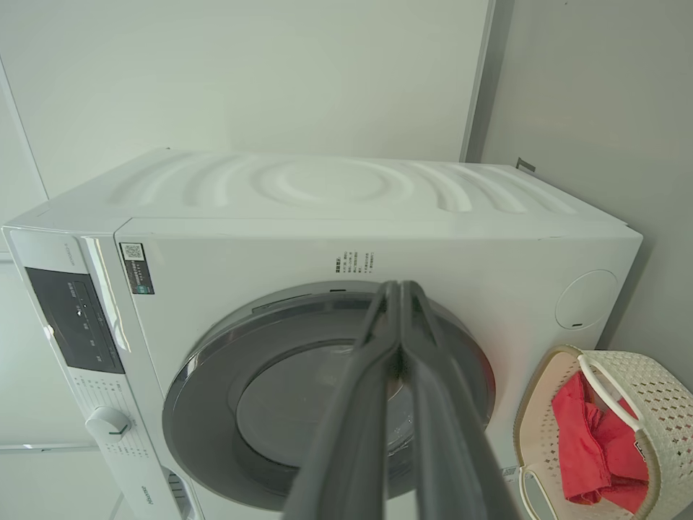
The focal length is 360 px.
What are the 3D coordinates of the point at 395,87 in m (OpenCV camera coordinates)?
(0.115, -0.408, 0.825)

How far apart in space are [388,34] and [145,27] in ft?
1.684

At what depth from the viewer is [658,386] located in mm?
342

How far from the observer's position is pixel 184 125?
0.856 meters

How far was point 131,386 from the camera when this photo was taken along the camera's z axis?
41.4 cm

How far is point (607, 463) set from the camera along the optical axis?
0.393m

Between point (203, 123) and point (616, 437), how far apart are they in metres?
0.969

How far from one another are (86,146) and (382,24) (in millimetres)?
737

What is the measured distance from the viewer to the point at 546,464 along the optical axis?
49.1 cm

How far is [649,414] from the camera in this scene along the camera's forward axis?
1.022ft

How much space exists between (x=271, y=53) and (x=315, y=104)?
13.9cm

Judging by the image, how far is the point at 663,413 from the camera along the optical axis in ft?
1.028

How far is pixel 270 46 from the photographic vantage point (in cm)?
79.1

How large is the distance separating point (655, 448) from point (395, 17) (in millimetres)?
870

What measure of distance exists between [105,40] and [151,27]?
10.3 cm

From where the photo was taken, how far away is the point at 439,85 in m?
0.834

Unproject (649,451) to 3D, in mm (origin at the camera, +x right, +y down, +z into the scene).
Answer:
(278, 178, 289)

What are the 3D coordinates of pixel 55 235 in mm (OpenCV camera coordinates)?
(-248, -21, 324)
